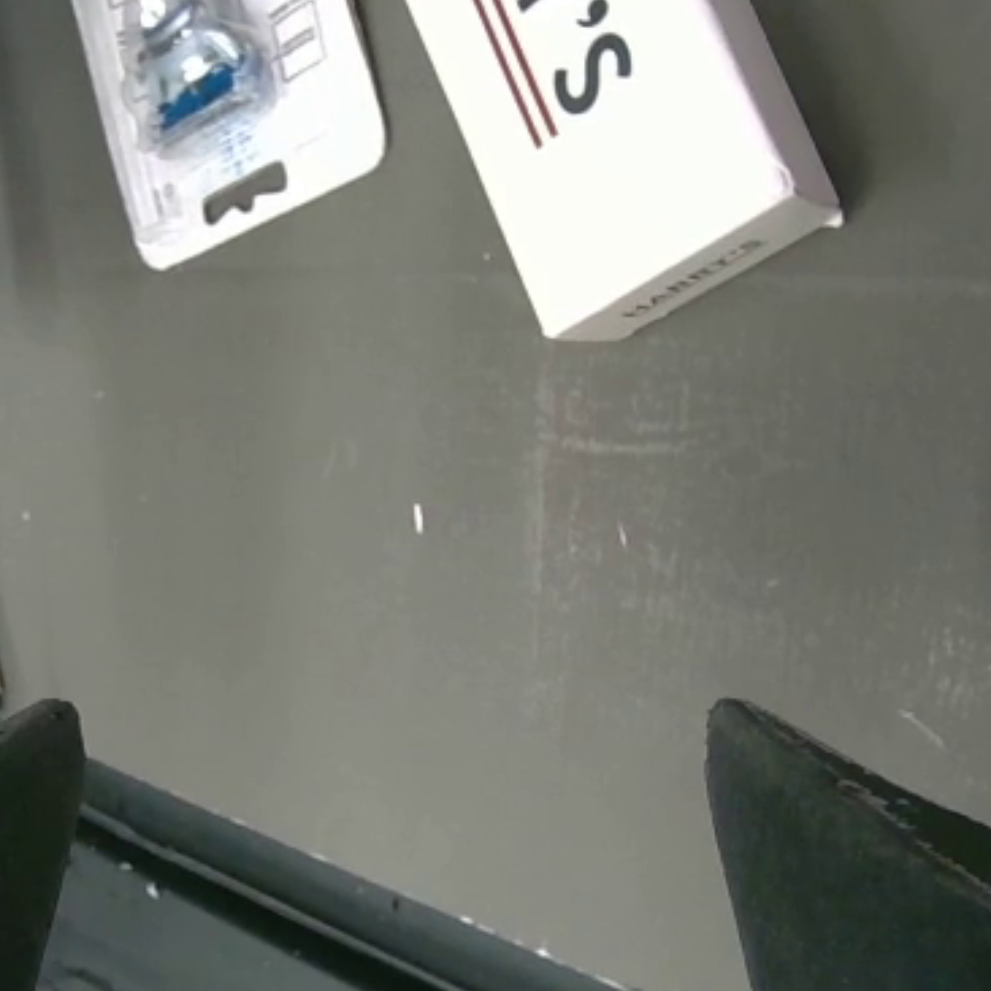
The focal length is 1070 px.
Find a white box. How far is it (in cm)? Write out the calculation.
Pixel: (640, 142)
Edge pixels: (467, 141), (757, 21)
Apparent span = sqrt((757 - 467)**2 + (141 - 21)**2) = 314 px
Actual span ~ 6.0 cm
Depth = focal length * actual span / apparent span = 1070 * 6.0 / 314 = 20.4 cm
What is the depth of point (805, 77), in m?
0.21
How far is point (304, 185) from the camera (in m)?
0.29
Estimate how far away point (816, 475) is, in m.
0.23
